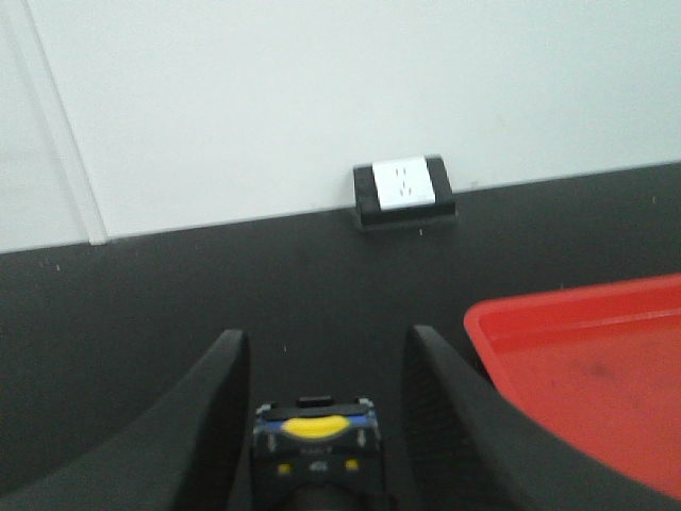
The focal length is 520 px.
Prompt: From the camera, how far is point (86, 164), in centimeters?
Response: 83.3 cm.

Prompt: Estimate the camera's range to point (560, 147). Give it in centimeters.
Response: 87.1 cm.

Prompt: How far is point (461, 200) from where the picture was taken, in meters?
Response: 0.859 m.

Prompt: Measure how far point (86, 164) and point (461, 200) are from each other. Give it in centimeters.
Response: 60.1 cm.

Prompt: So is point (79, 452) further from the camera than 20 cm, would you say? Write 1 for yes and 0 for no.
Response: 1

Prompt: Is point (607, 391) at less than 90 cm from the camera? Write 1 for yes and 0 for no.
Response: 1

